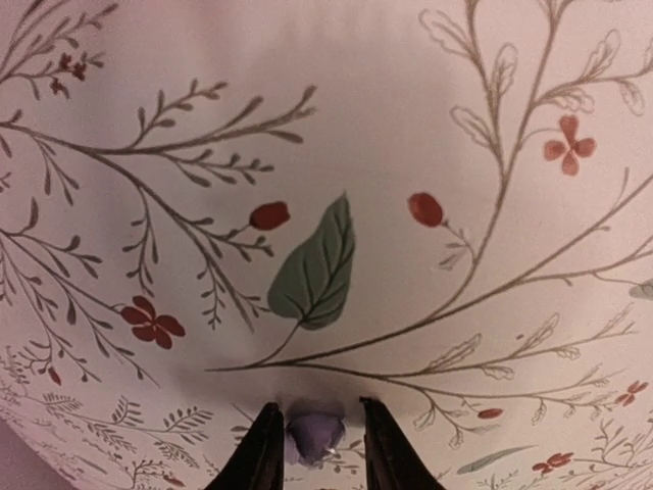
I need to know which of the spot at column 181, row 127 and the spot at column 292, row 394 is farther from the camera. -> The spot at column 292, row 394
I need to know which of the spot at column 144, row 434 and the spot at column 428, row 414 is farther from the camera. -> The spot at column 144, row 434
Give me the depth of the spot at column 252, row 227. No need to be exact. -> Around 7 cm
